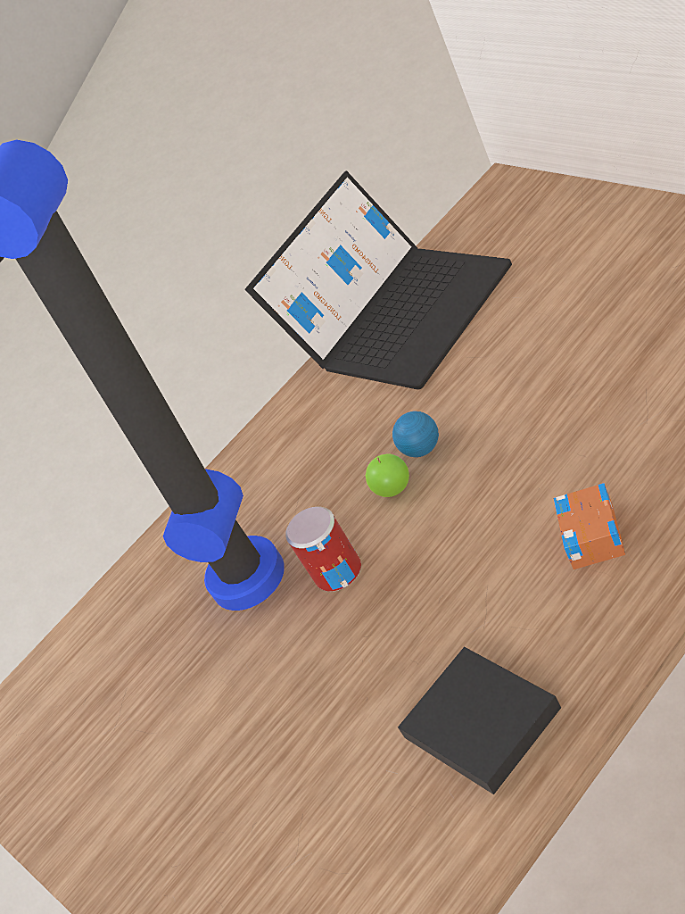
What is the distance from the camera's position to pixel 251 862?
62.72 inches

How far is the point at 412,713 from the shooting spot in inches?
63.57

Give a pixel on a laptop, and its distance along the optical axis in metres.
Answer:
(371,291), 2.256 metres

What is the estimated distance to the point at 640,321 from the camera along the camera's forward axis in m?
1.977

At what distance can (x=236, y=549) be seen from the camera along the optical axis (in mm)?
1847

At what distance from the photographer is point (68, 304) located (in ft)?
4.966

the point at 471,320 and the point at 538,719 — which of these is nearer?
the point at 538,719

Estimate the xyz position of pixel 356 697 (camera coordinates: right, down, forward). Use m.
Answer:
(0.018, 0.318, 1.702)

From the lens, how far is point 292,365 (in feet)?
12.129

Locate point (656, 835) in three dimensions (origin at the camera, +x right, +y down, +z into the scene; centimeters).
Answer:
(56.7, 68.3, 232.7)

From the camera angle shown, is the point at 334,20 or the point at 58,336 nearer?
the point at 58,336

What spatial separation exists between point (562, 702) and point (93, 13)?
5045 mm

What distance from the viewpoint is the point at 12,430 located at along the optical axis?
13.235 ft

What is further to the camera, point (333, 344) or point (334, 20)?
point (334, 20)

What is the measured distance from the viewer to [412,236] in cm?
390.0

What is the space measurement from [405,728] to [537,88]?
45.68 inches

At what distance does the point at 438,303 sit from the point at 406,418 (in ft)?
1.093

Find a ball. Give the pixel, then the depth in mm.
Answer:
(415, 434), 1916 mm

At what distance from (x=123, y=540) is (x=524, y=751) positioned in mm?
2089
